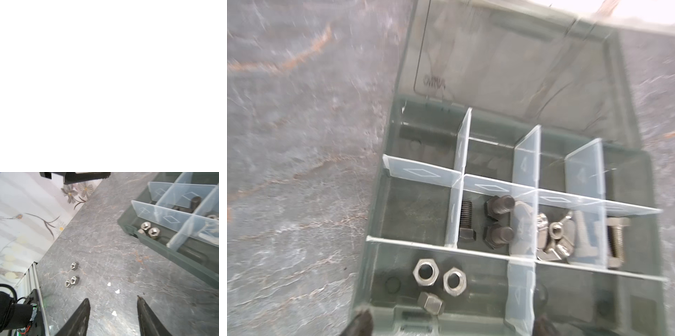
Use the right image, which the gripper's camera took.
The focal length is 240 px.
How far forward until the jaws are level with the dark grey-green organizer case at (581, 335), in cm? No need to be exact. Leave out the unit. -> 8
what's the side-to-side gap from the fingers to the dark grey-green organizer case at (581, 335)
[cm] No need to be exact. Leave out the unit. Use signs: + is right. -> +13
